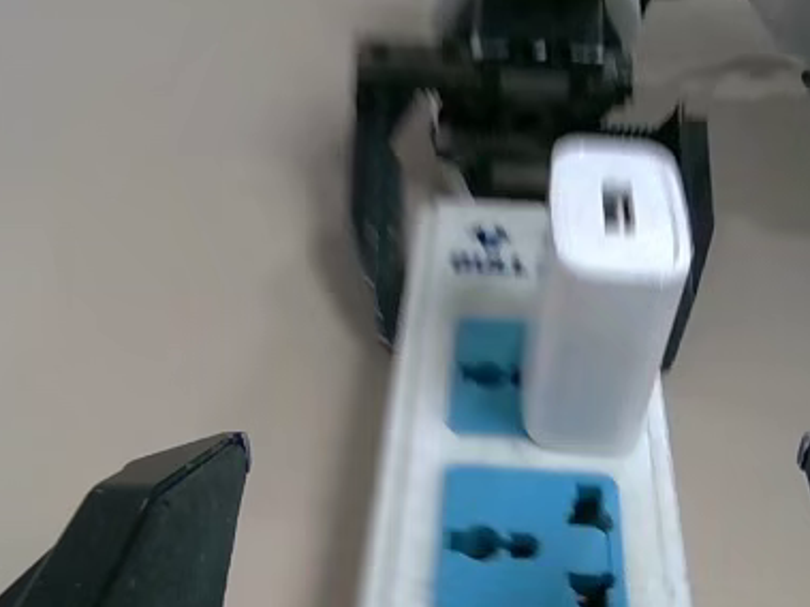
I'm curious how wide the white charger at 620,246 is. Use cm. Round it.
2cm
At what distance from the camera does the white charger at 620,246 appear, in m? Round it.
Approximately 0.14m.
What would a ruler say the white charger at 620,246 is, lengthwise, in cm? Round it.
I make the white charger at 620,246 about 6cm.
